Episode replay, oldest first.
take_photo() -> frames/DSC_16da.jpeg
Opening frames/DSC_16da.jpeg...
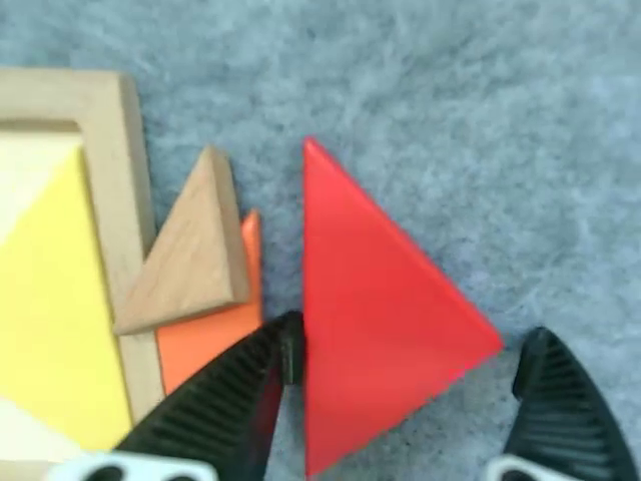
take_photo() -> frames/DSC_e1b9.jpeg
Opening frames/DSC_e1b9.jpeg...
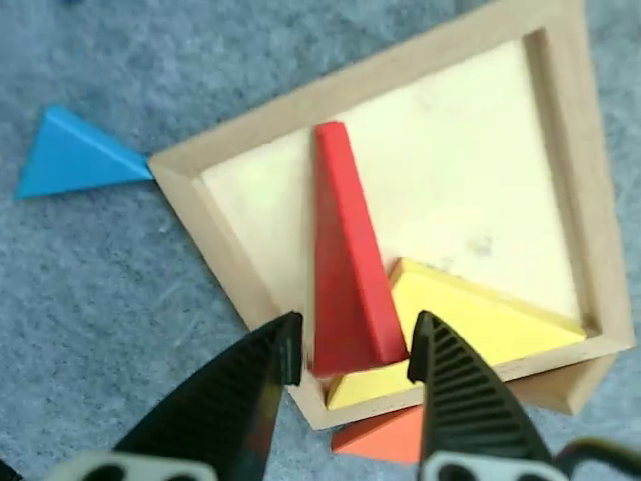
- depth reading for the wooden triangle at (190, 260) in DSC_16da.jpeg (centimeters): 9.5
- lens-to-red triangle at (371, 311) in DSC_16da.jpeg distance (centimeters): 10.3
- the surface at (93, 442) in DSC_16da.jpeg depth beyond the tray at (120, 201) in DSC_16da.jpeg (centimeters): 2.4
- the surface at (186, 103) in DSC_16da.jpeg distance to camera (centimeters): 9.7
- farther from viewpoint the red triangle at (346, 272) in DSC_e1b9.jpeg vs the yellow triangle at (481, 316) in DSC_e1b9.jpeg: yellow triangle
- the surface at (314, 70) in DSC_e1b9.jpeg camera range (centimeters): 12.6
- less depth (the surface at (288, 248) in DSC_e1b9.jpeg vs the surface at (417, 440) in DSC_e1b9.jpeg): surface at (288, 248) in DSC_e1b9.jpeg
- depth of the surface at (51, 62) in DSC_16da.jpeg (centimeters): 9.6
